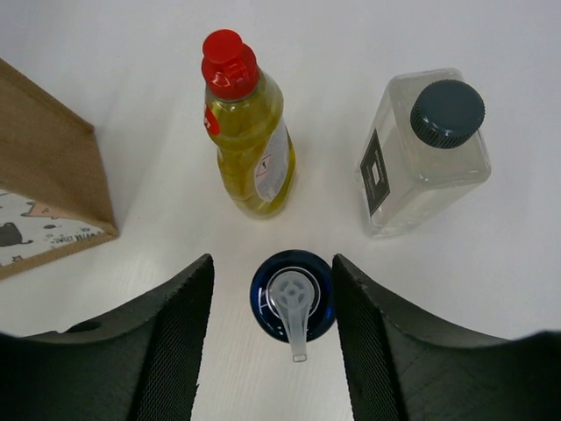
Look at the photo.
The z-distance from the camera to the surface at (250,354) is 325 millimeters.
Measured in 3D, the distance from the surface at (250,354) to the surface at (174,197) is 179 millimeters.
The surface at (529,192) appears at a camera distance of 343 millimeters.
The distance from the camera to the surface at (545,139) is 356 millimeters.
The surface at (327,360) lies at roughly 319 millimeters from the camera.
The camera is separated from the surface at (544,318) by 314 millimeters.
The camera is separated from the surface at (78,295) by 352 millimeters.
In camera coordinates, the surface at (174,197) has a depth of 371 millimeters.
